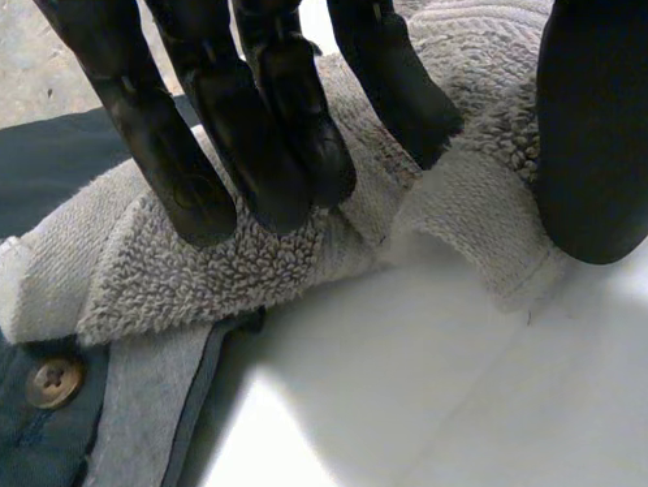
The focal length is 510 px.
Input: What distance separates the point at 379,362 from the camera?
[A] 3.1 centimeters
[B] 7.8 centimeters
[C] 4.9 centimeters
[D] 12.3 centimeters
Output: [D] 12.3 centimeters
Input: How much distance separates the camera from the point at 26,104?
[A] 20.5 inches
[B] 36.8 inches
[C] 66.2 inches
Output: [A] 20.5 inches
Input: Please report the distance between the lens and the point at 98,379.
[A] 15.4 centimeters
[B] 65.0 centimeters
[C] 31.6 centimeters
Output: [A] 15.4 centimeters
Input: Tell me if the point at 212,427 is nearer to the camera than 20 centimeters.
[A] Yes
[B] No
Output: [A] Yes
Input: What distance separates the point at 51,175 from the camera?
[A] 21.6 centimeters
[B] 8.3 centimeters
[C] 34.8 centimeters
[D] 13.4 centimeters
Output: [A] 21.6 centimeters
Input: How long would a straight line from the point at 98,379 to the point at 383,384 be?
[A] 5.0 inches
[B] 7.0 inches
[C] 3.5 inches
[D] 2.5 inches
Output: [C] 3.5 inches
